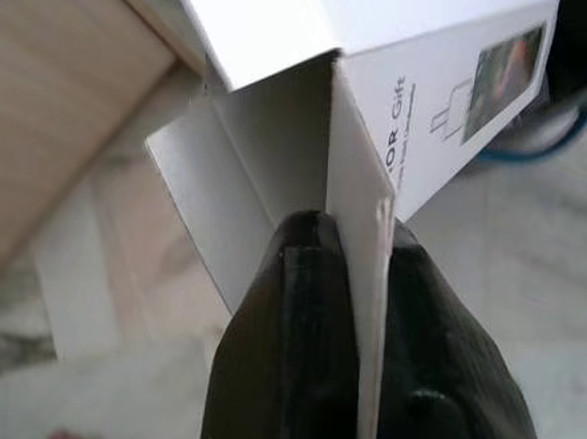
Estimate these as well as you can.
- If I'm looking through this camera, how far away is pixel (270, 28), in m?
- 0.090 meters.
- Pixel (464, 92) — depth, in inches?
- 6.7 inches.
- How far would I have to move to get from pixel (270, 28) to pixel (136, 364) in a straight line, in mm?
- 801 millimeters.
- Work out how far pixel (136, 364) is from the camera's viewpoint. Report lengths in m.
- 0.816 meters.
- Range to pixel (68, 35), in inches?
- 23.4 inches.
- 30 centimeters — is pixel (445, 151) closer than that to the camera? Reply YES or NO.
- YES.
